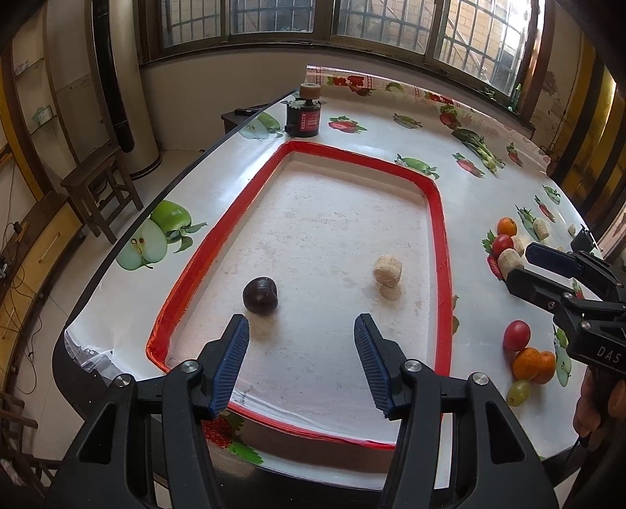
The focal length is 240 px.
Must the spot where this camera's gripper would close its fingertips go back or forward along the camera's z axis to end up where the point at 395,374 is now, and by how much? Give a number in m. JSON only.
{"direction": "back", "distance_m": 0.058}

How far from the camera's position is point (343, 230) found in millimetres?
243

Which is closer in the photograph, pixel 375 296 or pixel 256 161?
pixel 375 296

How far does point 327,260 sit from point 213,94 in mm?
1694

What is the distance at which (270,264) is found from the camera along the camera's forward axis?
21.4cm

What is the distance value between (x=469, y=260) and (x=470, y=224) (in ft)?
0.24

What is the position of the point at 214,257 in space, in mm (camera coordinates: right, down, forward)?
(-75, 1, 201)

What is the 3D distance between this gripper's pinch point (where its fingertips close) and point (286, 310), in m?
0.06

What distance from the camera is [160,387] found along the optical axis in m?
0.07

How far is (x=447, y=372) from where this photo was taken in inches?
5.24

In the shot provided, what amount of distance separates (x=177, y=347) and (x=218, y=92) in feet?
5.63

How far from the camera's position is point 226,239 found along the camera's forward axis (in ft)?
0.70

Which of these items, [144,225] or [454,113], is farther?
[454,113]

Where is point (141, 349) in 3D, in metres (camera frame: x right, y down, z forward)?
(-0.128, 0.075, 0.153)

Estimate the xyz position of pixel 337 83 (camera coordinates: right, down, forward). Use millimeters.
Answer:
(88, -419, 470)

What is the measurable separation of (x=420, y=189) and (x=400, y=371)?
28.1 centimetres

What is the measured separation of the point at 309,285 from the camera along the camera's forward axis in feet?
0.67

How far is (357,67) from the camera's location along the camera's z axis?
3.291ft

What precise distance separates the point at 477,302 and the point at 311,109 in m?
0.36

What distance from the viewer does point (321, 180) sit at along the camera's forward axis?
0.29m

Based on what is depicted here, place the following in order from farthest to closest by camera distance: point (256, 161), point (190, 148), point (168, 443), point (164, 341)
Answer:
point (190, 148) → point (256, 161) → point (164, 341) → point (168, 443)

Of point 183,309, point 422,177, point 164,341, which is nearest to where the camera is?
point 164,341

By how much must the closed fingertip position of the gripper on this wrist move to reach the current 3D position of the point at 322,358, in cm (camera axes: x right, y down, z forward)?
(1.7, 4.0, 3.5)

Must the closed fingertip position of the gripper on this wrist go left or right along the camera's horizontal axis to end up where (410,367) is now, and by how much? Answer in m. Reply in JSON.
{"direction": "right", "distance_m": 0.040}

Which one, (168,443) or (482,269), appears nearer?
(168,443)

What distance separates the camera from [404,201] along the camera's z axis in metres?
0.28

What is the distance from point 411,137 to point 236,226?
41.8 centimetres
